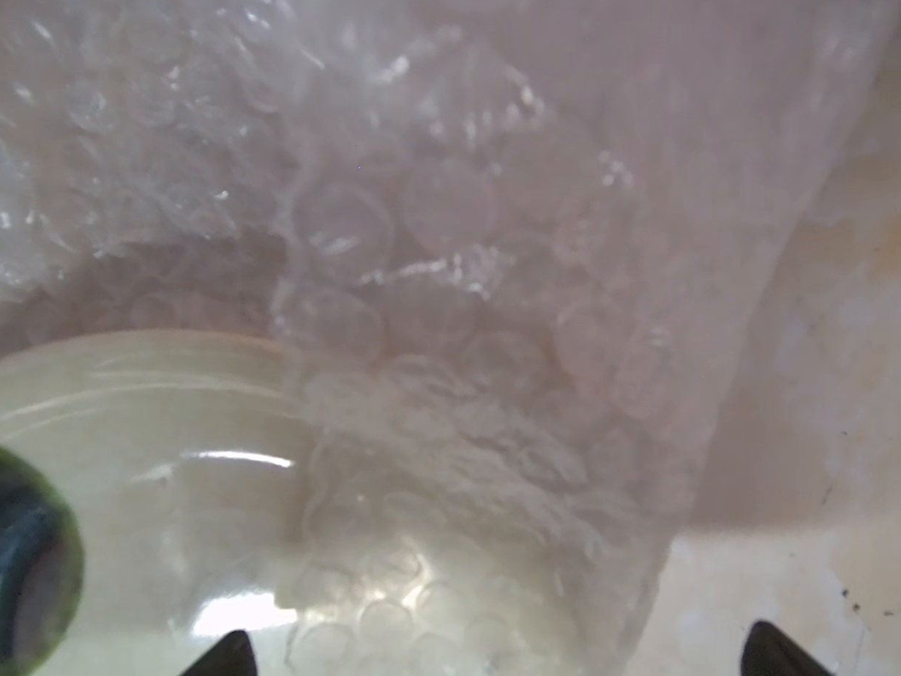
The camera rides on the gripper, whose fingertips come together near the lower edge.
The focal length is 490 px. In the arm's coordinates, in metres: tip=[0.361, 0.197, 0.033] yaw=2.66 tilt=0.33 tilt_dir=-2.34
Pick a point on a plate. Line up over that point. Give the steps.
Plate: pixel (123, 422)
Where the gripper would land: (481, 592)
Offset right in the picture ≈ -0.076 m
Offset up in the picture ≈ 0.040 m
Picture right, in the arm's axes = (cos(yaw), sin(yaw)) = (cos(2.66), sin(2.66)) = (-0.886, 0.463)
Picture up, in the arm's axes = (-sin(yaw), cos(yaw)) = (-0.463, -0.886)
Move = offset right × picture right + offset up × picture up = -0.076 × (-0.886, 0.463) + 0.040 × (-0.463, -0.886) = (0.049, -0.071) m
Target = tip + move = (0.361, 0.197) + (0.049, -0.071) = (0.410, 0.126) m
Length of the move = √(0.049² + (-0.071)²) = 0.086 m
Lined up before the move (within 0.02 m)? 0.086 ≥ 0.02, so no
